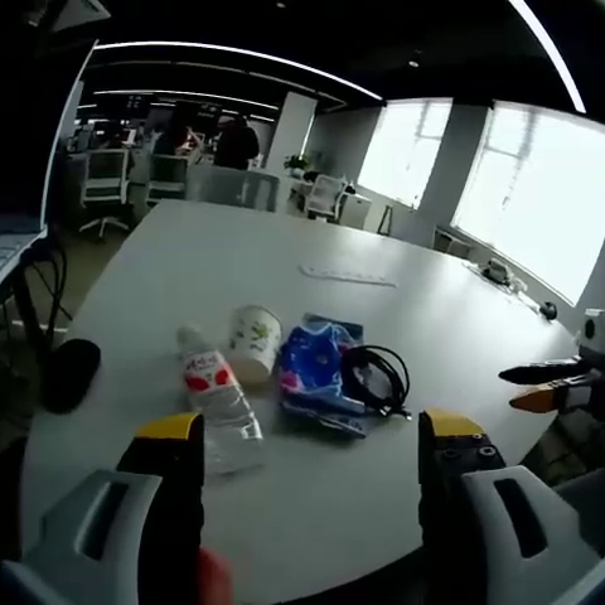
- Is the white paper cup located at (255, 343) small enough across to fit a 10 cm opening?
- Yes
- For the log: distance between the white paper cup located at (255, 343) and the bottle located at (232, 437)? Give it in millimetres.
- 107 mm
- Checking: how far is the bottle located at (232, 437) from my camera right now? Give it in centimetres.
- 22.6 cm
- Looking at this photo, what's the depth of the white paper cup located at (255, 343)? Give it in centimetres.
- 28.8 cm
